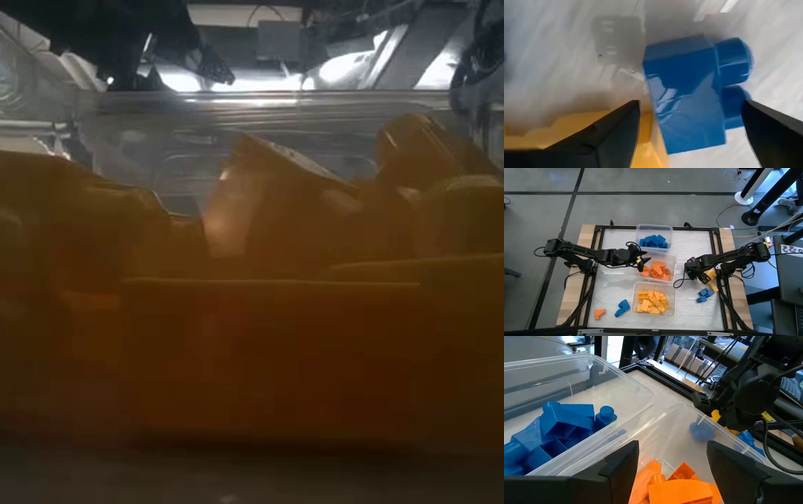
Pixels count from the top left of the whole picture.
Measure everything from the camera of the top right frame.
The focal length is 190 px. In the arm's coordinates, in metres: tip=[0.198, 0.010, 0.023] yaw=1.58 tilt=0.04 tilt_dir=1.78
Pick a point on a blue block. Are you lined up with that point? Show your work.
Blue block: pixel (686, 101)
Spot straight below the gripper: (690, 110)
Gap right in the image ≈ -0.003 m
Gap up in the image ≈ 0.009 m
Image right, in the arm's axes = (cos(yaw), sin(yaw)) = (cos(1.58), sin(1.58)) = (-0.009, 1.000)
Image up, in the arm's axes = (-sin(yaw), cos(yaw)) = (-1.000, -0.009)
Move = gap right × image right + gap up × image up = -0.003 × (-0.009, 1.000) + 0.009 × (-1.000, -0.009) = (-0.009, -0.003) m
New position = tip + move = (0.198, 0.010) + (-0.009, -0.003) = (0.189, 0.007) m
Distance to move = √((-0.009)² + (-0.003)²) = 0.009 m
Lined up (within 0.02 m)? 0.009 < 0.02, so yes
